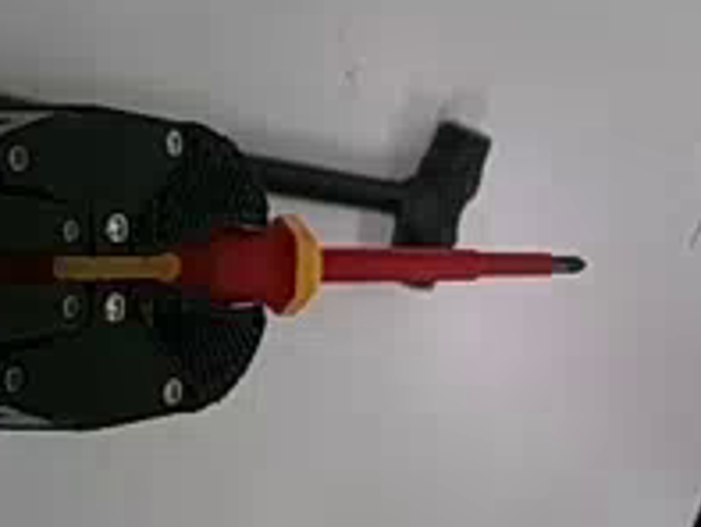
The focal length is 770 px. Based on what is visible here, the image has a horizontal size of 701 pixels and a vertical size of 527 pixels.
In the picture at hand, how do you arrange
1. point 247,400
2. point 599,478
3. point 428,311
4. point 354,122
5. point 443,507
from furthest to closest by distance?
1. point 599,478
2. point 443,507
3. point 428,311
4. point 247,400
5. point 354,122

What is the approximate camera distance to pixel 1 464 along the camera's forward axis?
1.012ft

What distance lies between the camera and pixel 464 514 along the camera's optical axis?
466 mm

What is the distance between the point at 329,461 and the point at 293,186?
16.0 cm

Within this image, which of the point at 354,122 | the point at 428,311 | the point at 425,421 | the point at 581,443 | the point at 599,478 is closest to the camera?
the point at 354,122

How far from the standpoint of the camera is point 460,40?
0.306 metres

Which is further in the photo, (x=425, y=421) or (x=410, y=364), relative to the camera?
(x=425, y=421)

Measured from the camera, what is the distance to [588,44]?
33.5 cm

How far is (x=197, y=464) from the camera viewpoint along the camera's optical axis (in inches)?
13.80

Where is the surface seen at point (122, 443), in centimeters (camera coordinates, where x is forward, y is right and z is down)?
(32.7, -8.7, 7.1)

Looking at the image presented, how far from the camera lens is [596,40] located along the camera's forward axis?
33.6 centimetres

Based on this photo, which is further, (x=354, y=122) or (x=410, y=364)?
(x=410, y=364)

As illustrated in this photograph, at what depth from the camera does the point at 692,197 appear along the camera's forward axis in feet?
1.390

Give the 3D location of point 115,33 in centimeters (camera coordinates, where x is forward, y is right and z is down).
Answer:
(25.3, -6.9, -7.0)

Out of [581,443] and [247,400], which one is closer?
[247,400]

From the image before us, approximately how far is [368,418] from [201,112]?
17.9 cm

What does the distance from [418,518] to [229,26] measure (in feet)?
0.977

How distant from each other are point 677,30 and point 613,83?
44mm

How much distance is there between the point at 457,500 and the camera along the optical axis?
1.494 ft

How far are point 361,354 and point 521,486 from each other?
7.32 inches

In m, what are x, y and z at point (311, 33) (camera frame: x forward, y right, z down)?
(0.278, -0.012, -0.080)

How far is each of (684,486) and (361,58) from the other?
48.9 cm

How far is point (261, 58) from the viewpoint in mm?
275
